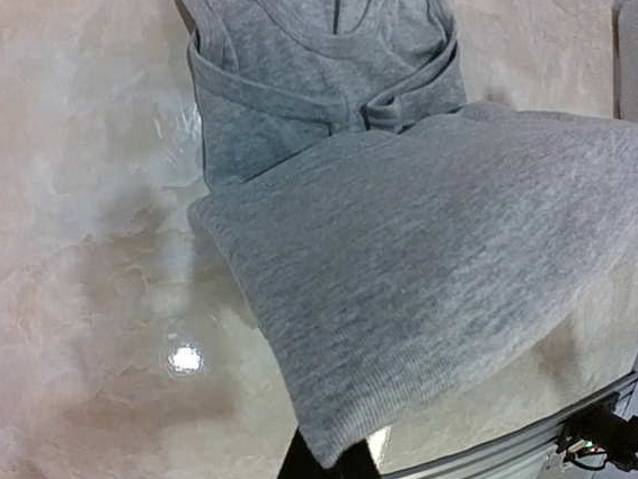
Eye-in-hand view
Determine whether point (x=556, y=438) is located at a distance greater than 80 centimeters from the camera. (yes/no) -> No.
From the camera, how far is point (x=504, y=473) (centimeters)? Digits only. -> 42.6
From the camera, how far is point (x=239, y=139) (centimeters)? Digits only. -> 22.3
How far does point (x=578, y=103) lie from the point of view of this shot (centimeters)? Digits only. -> 34.5
